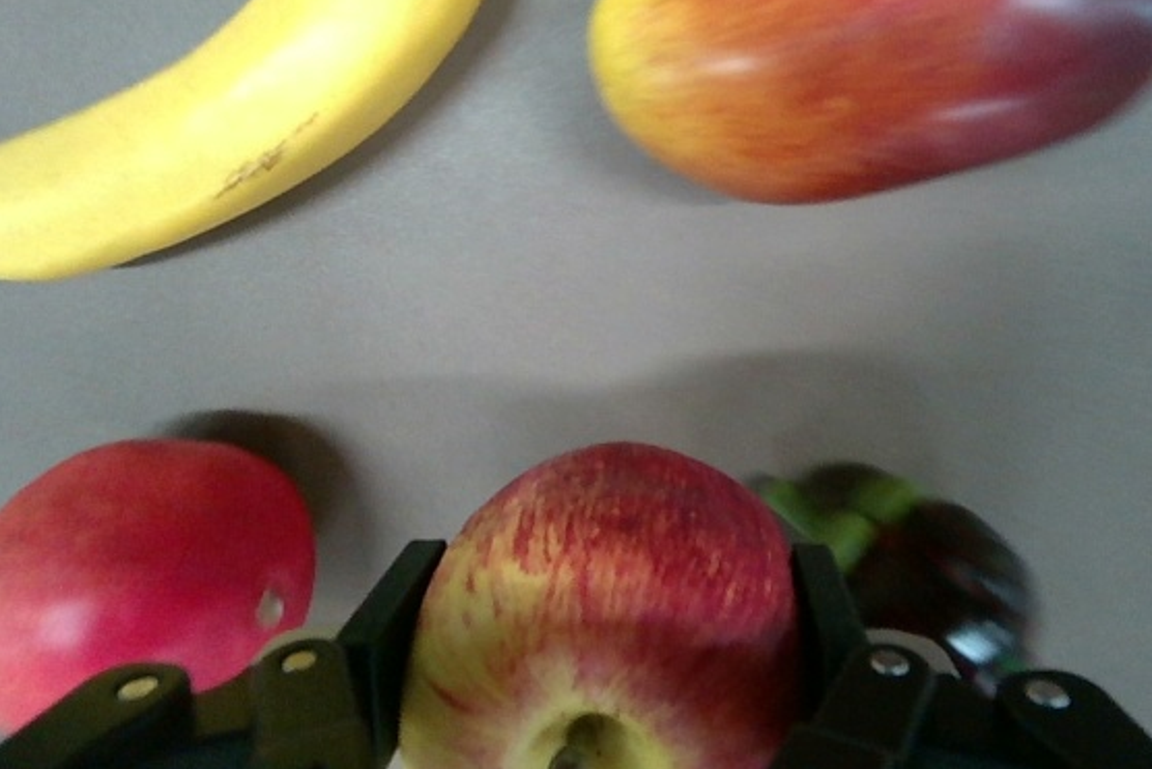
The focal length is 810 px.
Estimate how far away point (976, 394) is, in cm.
22.2
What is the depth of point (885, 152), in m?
0.160
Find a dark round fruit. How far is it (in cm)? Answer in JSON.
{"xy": [935, 562], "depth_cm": 19.0}
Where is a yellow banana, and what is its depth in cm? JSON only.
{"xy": [276, 52], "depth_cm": 17.3}
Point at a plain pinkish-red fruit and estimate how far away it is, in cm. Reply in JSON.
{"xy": [141, 571], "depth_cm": 17.7}
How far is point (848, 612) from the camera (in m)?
0.129
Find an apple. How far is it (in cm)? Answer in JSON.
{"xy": [603, 618], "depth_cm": 11.6}
